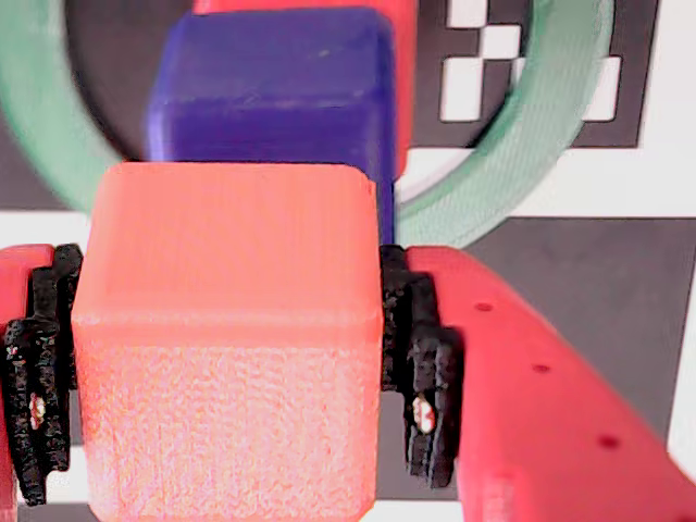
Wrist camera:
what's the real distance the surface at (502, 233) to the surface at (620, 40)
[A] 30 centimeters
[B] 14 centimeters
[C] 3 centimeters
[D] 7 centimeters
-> C
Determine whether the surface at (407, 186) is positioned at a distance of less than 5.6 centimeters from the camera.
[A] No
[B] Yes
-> A
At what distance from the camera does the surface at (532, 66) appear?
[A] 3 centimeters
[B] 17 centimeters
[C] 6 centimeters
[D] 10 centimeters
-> D
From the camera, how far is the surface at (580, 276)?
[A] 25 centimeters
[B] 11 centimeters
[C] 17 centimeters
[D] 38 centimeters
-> B
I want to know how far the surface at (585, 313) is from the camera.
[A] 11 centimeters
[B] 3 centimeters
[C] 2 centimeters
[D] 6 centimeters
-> A
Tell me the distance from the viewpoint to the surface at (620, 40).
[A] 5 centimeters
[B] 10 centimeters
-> B
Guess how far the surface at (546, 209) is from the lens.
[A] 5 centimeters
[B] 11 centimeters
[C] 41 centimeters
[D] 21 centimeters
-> B
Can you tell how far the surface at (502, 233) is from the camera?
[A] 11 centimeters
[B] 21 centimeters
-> A
